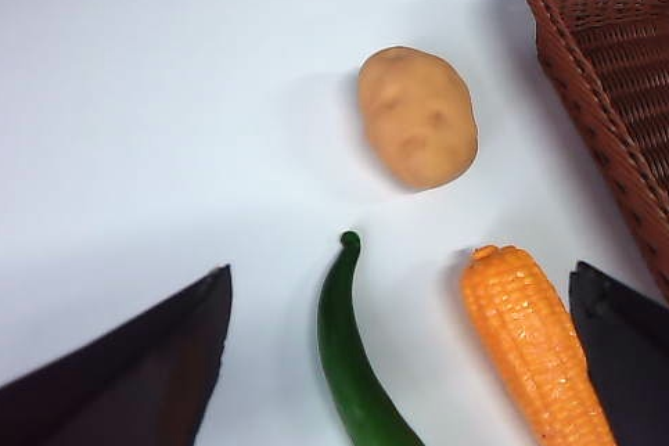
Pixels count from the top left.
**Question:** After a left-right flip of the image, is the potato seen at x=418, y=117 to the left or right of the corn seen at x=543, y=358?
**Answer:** right

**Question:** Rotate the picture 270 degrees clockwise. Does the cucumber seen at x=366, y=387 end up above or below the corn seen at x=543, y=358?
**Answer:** below

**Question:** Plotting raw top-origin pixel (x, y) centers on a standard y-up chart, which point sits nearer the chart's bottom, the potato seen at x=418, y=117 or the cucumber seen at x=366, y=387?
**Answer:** the potato

